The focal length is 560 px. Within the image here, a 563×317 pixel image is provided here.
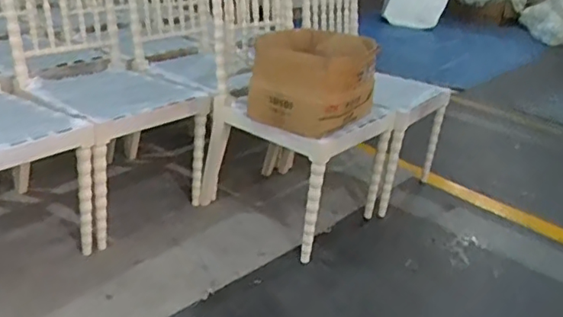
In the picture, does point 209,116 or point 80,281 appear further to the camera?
point 209,116

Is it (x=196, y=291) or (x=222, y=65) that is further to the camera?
(x=222, y=65)

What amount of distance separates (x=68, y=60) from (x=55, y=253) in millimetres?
705

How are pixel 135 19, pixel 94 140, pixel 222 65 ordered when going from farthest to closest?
pixel 135 19 → pixel 222 65 → pixel 94 140

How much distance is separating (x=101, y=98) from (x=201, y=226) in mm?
570

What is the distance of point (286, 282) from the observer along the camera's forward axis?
68.25 inches

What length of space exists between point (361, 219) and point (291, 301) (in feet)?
1.827

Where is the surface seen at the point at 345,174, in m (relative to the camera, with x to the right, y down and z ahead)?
(0.271, 0.066, 2.378)

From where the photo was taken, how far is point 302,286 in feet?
5.680

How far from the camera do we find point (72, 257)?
1.732 metres

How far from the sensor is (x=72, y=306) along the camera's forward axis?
1.561m

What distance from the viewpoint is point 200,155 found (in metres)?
2.040

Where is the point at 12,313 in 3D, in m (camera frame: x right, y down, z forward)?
(-0.748, 0.432, 1.572)

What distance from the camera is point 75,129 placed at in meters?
1.549

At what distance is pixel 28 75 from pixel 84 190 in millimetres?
451

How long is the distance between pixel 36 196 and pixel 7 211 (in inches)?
4.09

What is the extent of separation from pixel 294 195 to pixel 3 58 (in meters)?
1.125

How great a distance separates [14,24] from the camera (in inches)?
70.29

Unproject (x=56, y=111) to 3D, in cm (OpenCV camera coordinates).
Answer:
(-66.6, -13.9, 167.4)

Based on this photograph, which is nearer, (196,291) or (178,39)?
(196,291)

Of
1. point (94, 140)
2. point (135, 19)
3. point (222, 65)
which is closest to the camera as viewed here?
point (94, 140)

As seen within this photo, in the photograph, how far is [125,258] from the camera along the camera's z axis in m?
1.802

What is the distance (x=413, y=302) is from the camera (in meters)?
1.765
